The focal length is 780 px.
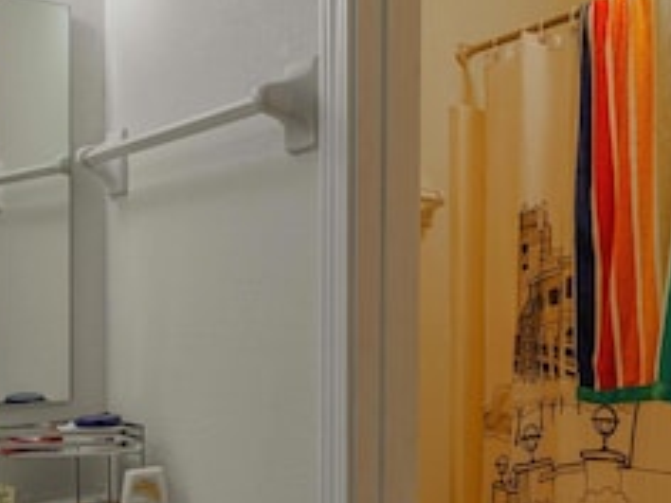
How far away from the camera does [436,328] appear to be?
2.12 meters

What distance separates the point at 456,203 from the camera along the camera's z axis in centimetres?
210

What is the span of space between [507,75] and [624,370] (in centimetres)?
83

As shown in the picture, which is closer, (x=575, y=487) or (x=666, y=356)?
(x=666, y=356)

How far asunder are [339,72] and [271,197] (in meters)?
0.23

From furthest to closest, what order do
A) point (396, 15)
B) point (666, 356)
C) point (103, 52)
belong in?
point (103, 52)
point (666, 356)
point (396, 15)

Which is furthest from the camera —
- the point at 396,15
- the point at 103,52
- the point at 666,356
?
the point at 103,52

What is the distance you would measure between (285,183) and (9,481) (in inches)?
32.3

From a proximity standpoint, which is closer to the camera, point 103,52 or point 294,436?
point 294,436

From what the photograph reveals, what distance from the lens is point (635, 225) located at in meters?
1.50

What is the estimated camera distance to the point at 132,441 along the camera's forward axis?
59.0 inches

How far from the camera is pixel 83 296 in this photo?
166 cm

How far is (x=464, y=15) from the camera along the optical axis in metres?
2.18

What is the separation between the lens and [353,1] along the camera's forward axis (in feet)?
3.51

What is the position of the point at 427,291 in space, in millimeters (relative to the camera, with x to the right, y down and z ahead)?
(261, 113, 2109)

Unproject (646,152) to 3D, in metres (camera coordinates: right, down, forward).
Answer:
(0.61, -0.19, 1.49)

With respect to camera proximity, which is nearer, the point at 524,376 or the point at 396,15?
the point at 396,15

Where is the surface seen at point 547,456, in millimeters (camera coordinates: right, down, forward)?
(523, 503, 1828)

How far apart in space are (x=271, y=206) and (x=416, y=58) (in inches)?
12.0

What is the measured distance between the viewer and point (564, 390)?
1.80 metres

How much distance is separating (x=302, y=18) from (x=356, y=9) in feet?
0.43

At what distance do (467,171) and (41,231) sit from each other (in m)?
1.05

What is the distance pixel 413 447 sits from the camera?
1.08 m
